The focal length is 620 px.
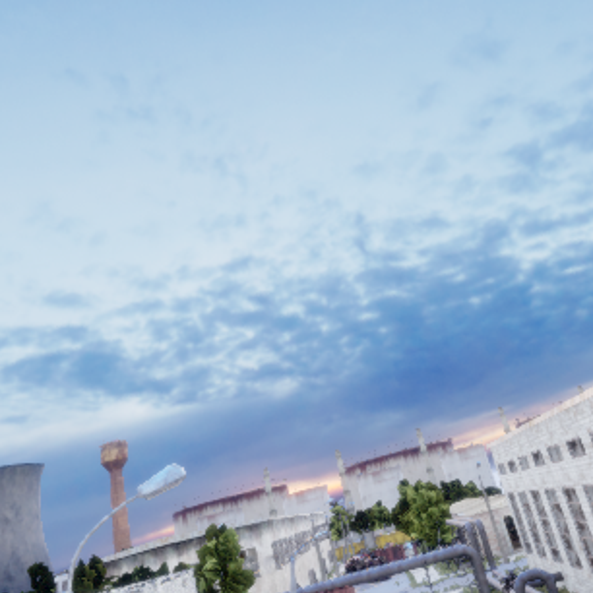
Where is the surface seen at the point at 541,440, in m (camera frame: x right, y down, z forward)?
(16.90, 9.61, 42.46)

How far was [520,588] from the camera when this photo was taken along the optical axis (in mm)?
37433

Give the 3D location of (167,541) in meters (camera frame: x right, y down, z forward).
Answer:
(-11.53, 22.23, 61.26)

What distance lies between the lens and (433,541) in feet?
243

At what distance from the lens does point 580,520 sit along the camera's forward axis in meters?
39.5

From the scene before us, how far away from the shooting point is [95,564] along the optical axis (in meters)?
45.9

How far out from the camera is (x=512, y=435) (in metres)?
49.0

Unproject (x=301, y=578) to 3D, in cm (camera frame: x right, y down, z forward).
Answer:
(106, 3222, 7627)

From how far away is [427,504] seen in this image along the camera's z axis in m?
75.5

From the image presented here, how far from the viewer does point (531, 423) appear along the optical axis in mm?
42753

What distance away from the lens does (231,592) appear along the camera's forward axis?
42.9 metres

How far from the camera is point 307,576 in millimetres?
81875
